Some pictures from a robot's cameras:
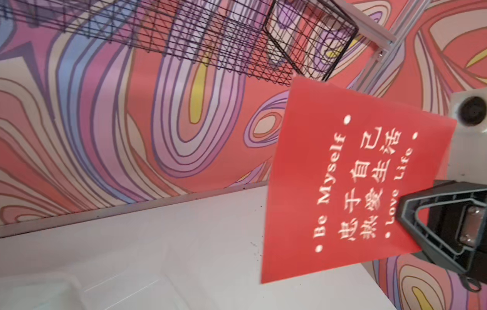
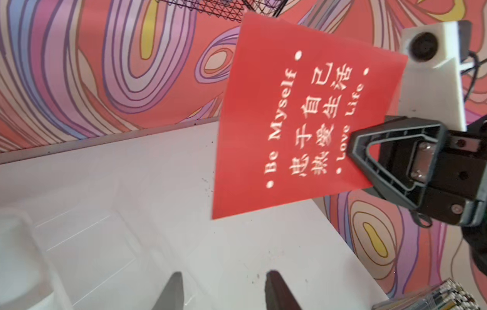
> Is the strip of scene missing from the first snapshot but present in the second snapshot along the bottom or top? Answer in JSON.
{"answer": "bottom"}
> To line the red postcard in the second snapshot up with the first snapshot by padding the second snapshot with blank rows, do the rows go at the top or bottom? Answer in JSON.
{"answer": "top"}
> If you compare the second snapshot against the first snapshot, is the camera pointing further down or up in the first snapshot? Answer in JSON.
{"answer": "up"}
